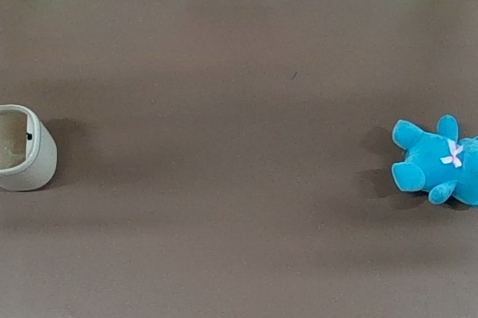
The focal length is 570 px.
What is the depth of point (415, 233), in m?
1.075
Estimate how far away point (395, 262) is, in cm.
105.4
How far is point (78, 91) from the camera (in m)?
1.192
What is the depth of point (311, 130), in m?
1.149
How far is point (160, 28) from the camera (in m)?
1.242
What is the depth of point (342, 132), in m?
1.143
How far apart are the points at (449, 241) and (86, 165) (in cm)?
71.5
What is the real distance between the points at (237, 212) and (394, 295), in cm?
32.3
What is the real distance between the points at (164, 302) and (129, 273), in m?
0.084
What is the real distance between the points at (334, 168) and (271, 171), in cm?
12.4
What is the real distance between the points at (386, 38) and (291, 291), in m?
0.576
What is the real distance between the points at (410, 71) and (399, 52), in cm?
4.8
